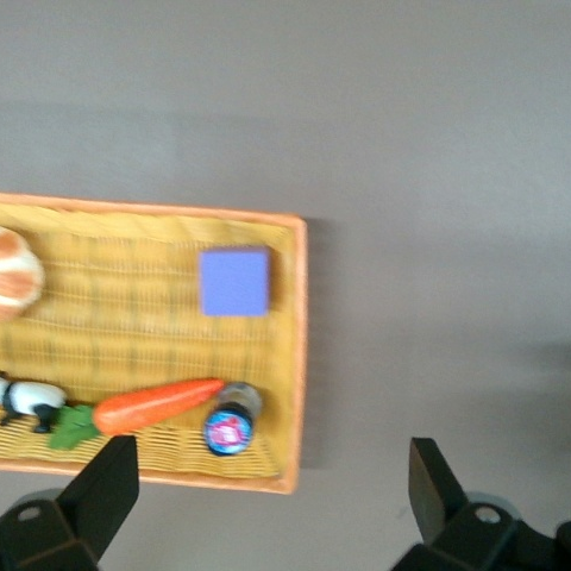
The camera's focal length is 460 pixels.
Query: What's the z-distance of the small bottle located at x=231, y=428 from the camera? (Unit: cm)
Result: Roughly 43.5cm.
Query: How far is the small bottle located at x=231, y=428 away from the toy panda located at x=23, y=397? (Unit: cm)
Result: About 23.9cm, straight-line.
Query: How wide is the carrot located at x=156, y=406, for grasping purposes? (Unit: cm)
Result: 3.6cm or so.
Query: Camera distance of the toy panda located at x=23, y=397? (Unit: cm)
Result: Somewhere near 49.0cm.
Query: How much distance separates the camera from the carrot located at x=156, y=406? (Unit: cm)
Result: The camera is 49.1cm from the carrot located at x=156, y=406.
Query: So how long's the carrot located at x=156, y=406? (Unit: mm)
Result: 131mm end to end.
